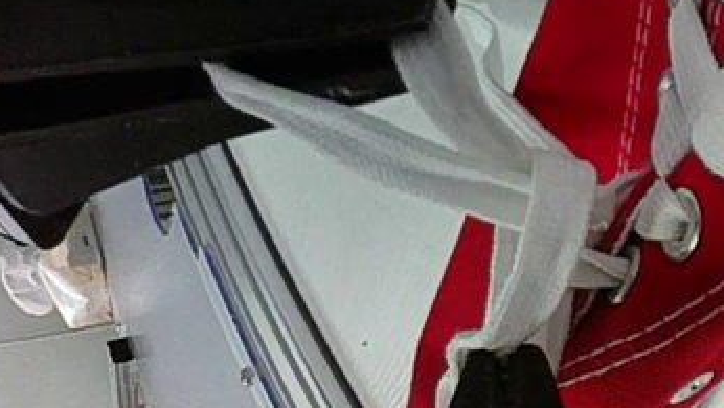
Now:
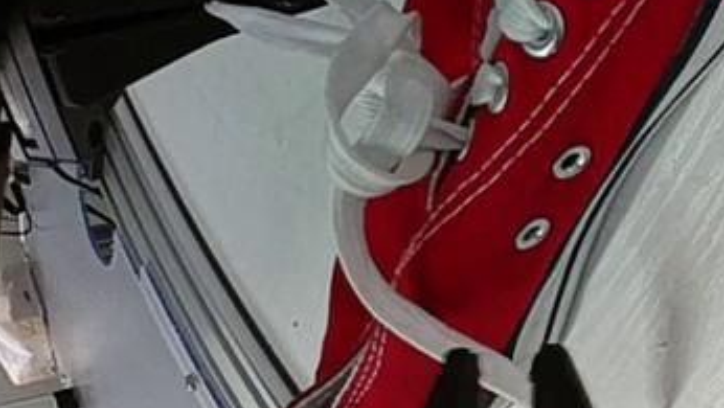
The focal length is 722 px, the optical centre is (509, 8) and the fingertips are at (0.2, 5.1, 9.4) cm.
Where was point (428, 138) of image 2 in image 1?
[574, 280]
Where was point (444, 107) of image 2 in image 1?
[593, 228]
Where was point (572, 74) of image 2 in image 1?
out of view
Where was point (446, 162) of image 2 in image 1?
[594, 302]
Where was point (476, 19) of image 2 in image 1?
[633, 88]
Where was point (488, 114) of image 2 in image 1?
[662, 255]
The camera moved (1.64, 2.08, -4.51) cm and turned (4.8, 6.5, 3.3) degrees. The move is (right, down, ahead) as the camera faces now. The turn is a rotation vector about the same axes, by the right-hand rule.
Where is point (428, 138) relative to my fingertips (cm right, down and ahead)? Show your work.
Match in image 1: (574, 280)
Lens distortion: noticeable, but triangulation still works here
With the camera's turn undone = (574, 280) rotated by (-4.8, -6.5, -3.3) degrees = (511, 348)
Parallax in y = 348 − 138 = 210 px
Pixels from centre = 348 − 8 = 340 px
Depth = (focal length × move down − pixels from centre × move ahead) ÷ parallax = (722 × 2.08 − 340 × (-4.51)) ÷ 210 = (1501.76 − (-1533.4)) ÷ 210 = 3035.16 ÷ 210 = 14.5 cm
Right of the camera = (x − centre x) × depth ÷ focal length = (428 − 509) × 14.5 ÷ 722 = -1.6 cm
Down from the camera = (y − centre y) × depth ÷ focal length = (138 − 8) × 14.5 ÷ 722 = 2.6 cm
From the fingertips = (right, down, depth) − fingertips = (-1.6, 2.6, 14.5) − (0.2, 5.1, 9.4) = (-1.8, -2.5, 5.1) cm
Between the fingers? no
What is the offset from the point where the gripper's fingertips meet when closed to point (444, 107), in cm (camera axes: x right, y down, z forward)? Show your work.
Match in image 1: (593, 228)
Lens distortion: small
With the camera's turn undone = (593, 228) rotated by (-4.8, -6.5, -3.3) degrees = (526, 291)
Parallax in y = 291 − 107 = 184 px
Pixels from centre = 291 − 8 = 283 px
Depth = (focal length × move down − pixels from centre × move ahead) ÷ parallax = (722 × 2.08 − 283 × (-4.51)) ÷ 184 = (1501.76 − (-1276.33)) ÷ 184 = 2778.09 ÷ 184 = 15.1 cm
Right of the camera = (x − centre x) × depth ÷ focal length = (444 − 509) × 15.1 ÷ 722 = -1.4 cm
Down from the camera = (y − centre y) × depth ÷ focal length = (107 − 8) × 15.1 ÷ 722 = 2.1 cm
From the fingertips = (right, down, depth) − fingertips = (-1.4, 2.1, 15.1) − (0.2, 5.1, 9.4) = (-1.6, -3.0, 5.7) cm
Between the fingers? no
